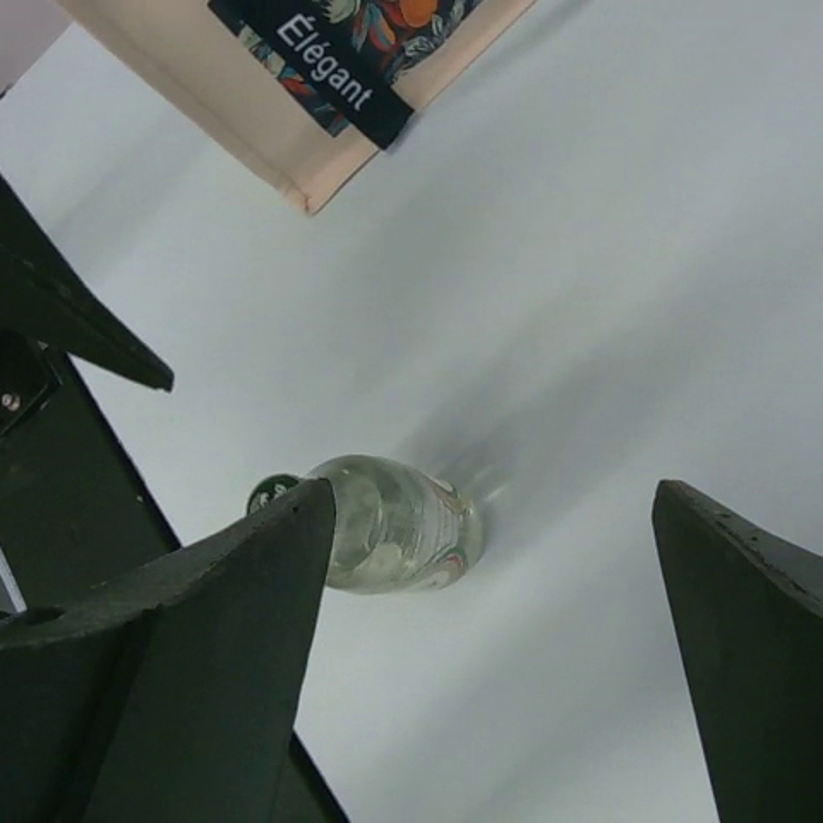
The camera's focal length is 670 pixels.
lateral correction for the canvas bag seen at <175, 43>: left
